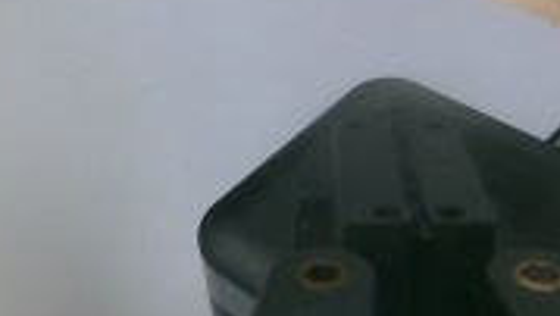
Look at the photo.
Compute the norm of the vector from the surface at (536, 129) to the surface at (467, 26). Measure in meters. My estimate is 0.06 m.
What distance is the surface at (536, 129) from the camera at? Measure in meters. It's 0.21 m away.
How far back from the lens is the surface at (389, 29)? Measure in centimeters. I'd estimate 25 cm.
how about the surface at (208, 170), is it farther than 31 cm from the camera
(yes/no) No
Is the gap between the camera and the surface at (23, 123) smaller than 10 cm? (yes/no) No
